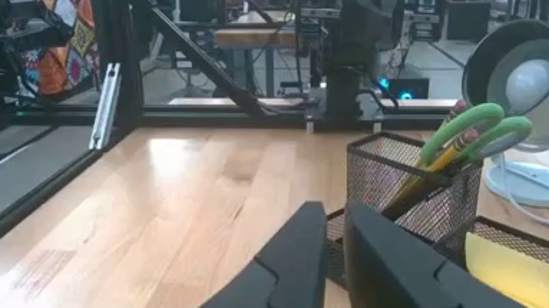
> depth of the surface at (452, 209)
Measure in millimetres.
The depth is 369 millimetres.
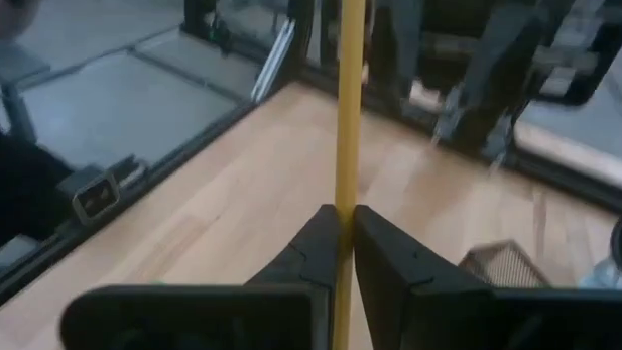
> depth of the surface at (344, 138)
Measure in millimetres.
The depth is 86 millimetres.
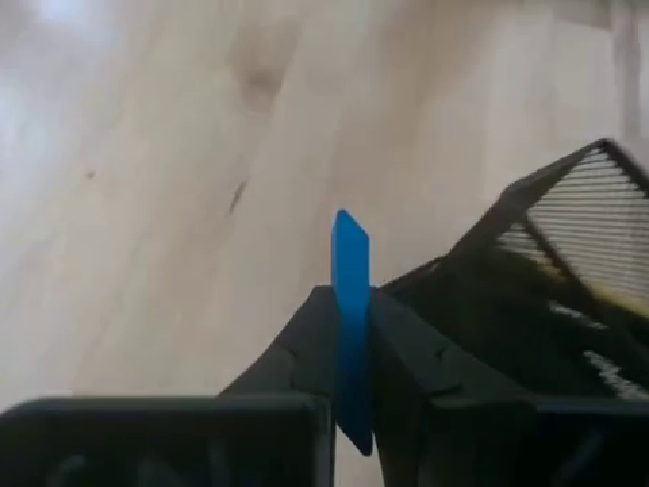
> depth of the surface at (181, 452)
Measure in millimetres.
The depth is 36 millimetres.
